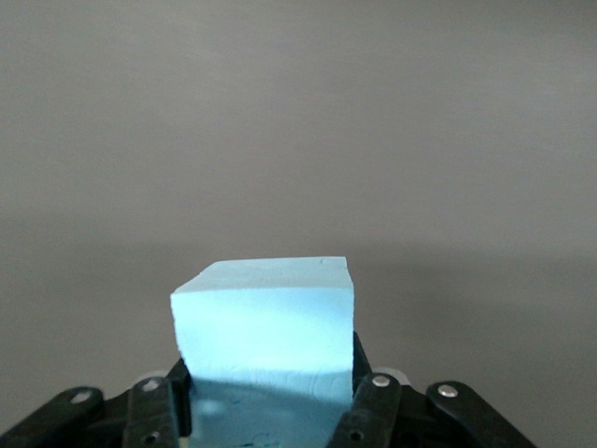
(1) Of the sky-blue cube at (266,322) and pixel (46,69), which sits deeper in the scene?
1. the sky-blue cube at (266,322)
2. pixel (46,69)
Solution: 2
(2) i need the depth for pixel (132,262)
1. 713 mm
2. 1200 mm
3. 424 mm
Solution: 3
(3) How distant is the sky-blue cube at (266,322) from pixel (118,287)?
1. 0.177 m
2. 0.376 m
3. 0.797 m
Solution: 2
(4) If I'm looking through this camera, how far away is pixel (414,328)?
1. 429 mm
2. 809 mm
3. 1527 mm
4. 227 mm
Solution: 1
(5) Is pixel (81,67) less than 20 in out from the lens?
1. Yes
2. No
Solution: 1
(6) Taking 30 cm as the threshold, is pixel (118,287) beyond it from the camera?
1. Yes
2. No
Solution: 1
